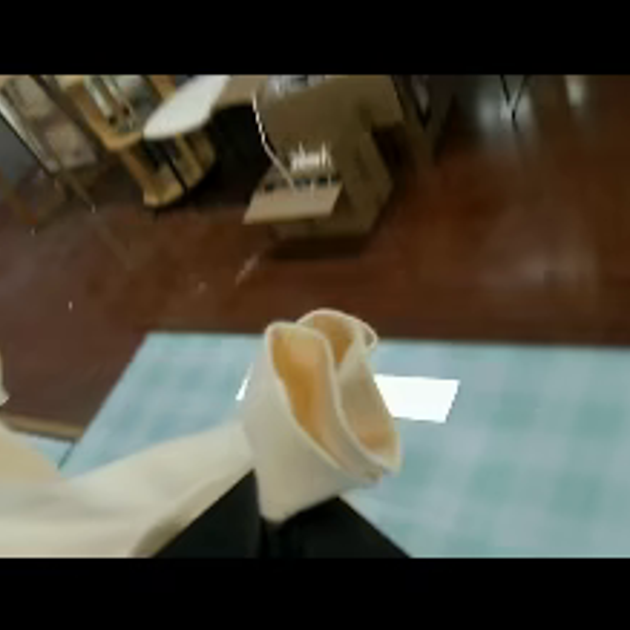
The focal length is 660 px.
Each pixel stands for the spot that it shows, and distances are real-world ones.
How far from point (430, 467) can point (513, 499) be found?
3.32 inches

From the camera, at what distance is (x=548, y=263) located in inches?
71.55

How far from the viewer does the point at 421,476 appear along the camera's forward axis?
0.636 m

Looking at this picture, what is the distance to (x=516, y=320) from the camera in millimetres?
1728

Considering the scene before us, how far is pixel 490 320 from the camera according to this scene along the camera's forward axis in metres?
1.768

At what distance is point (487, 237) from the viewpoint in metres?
1.996

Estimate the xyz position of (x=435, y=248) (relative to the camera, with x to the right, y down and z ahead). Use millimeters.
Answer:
(368, -201, 2063)

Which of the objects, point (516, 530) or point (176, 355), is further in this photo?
point (176, 355)

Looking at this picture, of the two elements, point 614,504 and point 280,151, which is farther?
point 280,151

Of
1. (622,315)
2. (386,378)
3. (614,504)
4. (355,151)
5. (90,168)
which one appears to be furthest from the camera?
(90,168)

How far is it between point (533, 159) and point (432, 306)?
62.0 cm

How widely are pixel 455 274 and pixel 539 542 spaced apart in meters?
1.446

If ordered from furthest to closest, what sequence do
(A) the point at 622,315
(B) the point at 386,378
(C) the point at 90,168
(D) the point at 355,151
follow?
1. (C) the point at 90,168
2. (D) the point at 355,151
3. (A) the point at 622,315
4. (B) the point at 386,378

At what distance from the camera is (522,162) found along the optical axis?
2154 millimetres

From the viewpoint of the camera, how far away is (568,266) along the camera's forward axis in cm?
178.0

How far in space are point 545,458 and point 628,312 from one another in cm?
113.8

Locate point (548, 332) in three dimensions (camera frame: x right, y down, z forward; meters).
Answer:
(0.568, 0.044, 1.655)

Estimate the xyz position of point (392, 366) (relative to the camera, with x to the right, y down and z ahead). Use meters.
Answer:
(0.086, 0.058, 0.740)

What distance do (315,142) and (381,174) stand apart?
0.261 m

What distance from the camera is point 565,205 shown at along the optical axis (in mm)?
1943

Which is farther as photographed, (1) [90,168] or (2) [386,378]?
(1) [90,168]

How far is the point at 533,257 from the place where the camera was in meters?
1.859

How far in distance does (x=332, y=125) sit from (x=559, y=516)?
1.946 meters
